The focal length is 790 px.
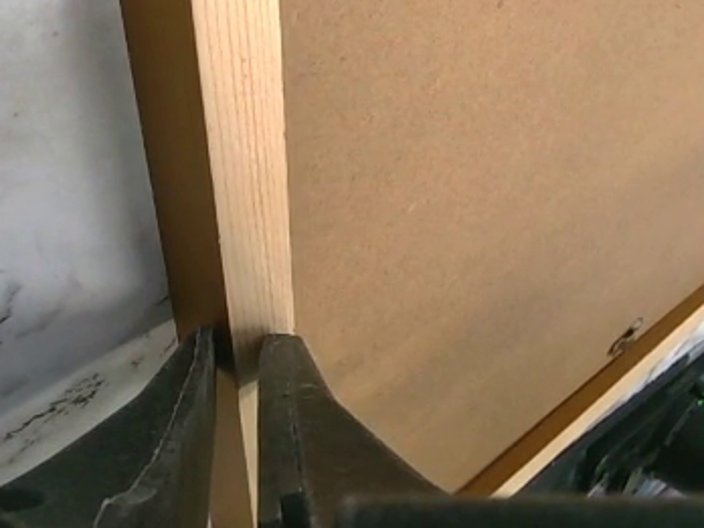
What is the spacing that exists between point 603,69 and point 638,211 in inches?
3.11

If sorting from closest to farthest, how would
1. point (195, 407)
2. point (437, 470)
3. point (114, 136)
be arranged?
1. point (195, 407)
2. point (114, 136)
3. point (437, 470)

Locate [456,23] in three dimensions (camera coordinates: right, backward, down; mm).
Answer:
(20, -158, -48)

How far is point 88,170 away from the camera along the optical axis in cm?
12.7

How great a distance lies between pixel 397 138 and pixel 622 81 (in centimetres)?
9.0

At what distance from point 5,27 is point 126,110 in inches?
0.98

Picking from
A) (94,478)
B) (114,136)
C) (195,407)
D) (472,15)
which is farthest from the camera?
(472,15)

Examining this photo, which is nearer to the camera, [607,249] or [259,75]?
[259,75]

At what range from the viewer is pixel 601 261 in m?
0.274

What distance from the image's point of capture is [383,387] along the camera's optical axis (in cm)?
21.1

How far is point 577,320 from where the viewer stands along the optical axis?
11.26 inches

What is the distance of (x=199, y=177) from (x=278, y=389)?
3.7cm

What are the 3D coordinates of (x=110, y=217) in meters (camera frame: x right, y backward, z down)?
(-0.042, -0.135, -0.008)

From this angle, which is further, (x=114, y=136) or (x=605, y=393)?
(x=605, y=393)

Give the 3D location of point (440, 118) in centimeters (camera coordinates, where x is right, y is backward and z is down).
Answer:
(1.8, -17.0, -3.1)

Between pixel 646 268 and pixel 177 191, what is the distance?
225 millimetres

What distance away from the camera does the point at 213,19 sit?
0.108 metres

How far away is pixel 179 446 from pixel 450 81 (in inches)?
4.11

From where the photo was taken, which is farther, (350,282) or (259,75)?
(350,282)

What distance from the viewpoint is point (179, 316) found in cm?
15.6

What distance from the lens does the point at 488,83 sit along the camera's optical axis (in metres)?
0.177

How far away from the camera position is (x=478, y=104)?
17.8 cm

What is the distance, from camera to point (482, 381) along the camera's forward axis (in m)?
0.253
